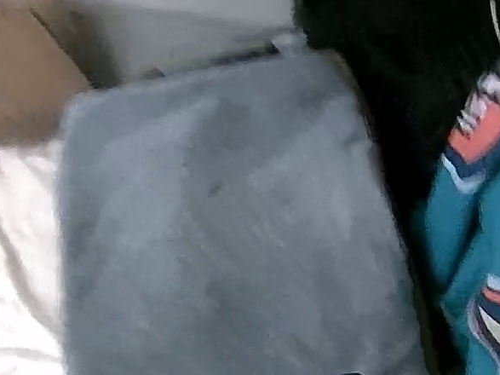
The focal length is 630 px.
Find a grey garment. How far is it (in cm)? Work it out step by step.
Pixel: (235, 269)
Edges: (64, 300), (398, 235)
Span in pixels = √((398 − 64)² + (300 − 235)²) = 340 px
Physical span ≈ 25.5 cm
Distance = focal length × physical span / span in pixels = 630 × 25.5 / 340 = 47.2 cm
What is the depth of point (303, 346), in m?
0.43
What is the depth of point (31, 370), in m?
0.58
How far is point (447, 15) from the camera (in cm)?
57.5
